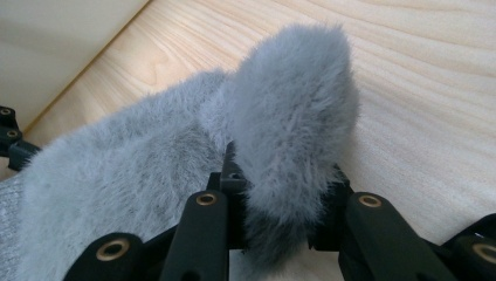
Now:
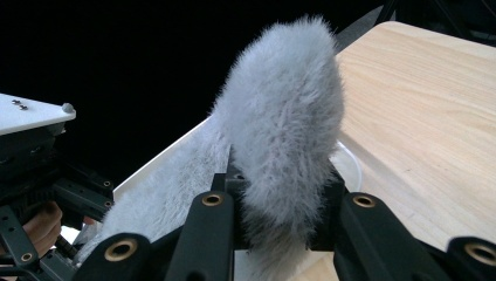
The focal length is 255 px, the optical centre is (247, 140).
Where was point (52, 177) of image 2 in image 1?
out of view
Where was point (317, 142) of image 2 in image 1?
moved
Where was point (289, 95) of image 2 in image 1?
moved
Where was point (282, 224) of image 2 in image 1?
moved
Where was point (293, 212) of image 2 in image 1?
moved
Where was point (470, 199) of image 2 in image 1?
out of view
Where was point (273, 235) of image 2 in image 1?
moved
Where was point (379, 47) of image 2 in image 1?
out of view
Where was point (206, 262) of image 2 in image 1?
on the gripper
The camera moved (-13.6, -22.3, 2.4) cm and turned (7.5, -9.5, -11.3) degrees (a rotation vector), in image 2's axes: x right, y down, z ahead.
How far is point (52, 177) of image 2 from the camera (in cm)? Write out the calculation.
In image 1: out of view, so can't triangulate
Estimated depth ≈ 20.3 cm
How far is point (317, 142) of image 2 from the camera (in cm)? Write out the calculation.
In image 1: it moved, so can't triangulate
Estimated depth ≈ 7.8 cm
